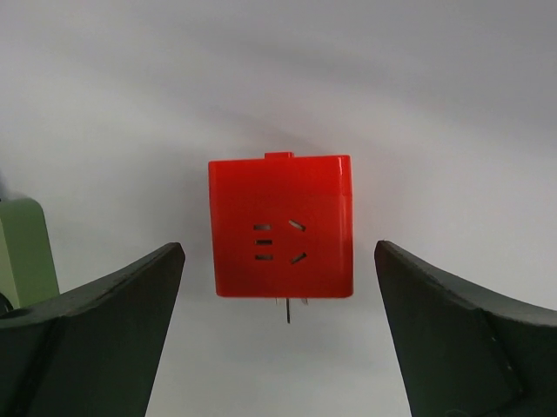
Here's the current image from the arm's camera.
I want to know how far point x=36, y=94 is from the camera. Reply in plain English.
201 millimeters, roughly.

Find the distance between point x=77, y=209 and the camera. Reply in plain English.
It's roughly 207 millimeters from the lens.

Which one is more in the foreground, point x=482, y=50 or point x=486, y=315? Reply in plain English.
The nearer one is point x=486, y=315.

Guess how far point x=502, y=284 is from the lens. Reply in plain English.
Looks like 183 millimeters.

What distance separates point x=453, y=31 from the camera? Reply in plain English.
The depth is 171 millimeters.

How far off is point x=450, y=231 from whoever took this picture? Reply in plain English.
183 millimeters.

